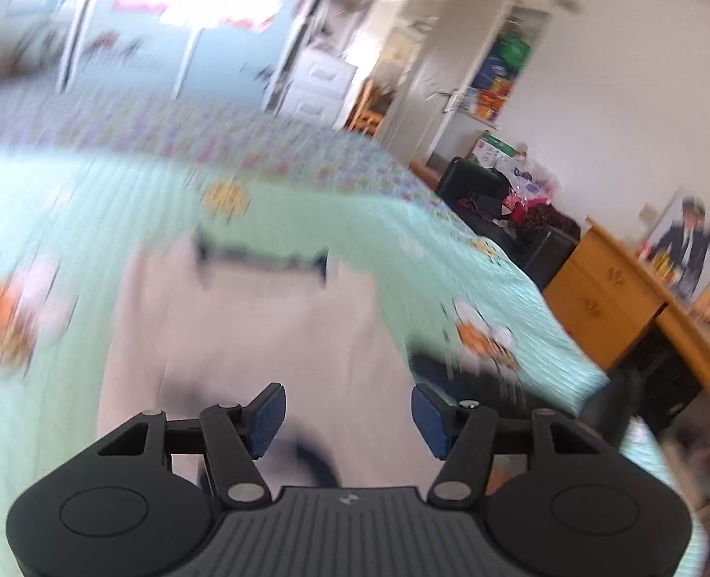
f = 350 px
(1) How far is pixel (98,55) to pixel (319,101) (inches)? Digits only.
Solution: 56.9
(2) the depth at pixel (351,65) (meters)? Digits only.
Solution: 1.937
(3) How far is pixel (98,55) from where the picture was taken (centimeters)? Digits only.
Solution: 122.8
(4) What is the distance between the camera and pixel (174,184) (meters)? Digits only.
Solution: 0.482
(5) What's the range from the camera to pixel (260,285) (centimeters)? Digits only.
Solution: 36.9
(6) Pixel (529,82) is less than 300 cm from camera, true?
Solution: yes
